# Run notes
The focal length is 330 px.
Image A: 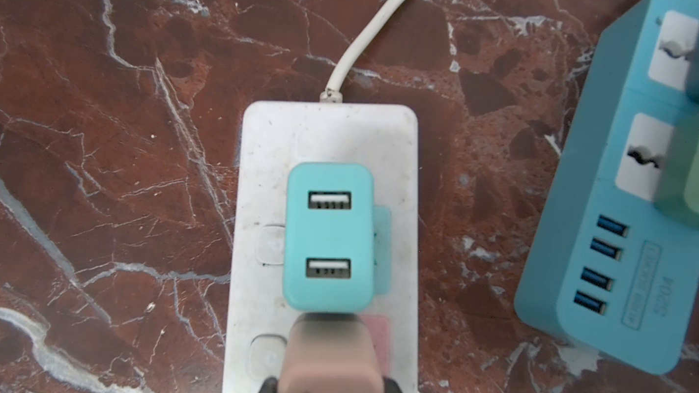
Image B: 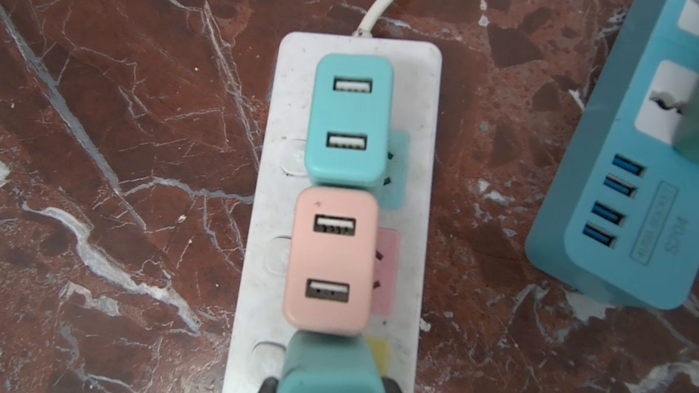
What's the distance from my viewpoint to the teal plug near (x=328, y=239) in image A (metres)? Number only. 0.09
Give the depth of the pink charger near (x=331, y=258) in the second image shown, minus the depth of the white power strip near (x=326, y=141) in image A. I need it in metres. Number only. -0.05
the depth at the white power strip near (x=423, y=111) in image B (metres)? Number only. 0.15
